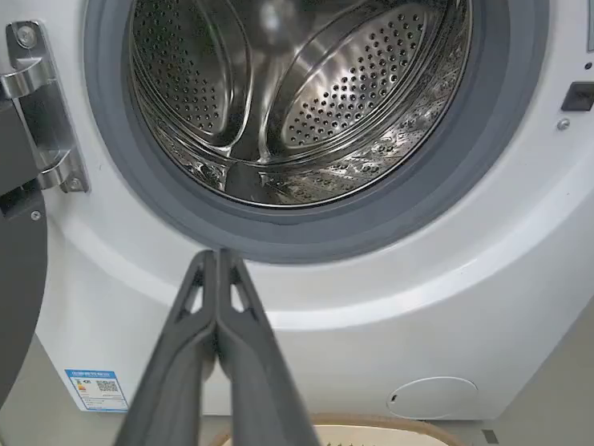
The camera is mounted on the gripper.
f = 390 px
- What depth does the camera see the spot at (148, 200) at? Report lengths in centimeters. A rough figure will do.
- 34 cm
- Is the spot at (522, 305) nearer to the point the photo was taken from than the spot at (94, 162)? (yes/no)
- No
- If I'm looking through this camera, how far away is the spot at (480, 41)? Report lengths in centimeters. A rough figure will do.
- 33 cm
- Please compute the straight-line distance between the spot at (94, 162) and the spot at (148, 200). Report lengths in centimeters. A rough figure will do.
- 6 cm
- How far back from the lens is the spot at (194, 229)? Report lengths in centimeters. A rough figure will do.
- 37 cm
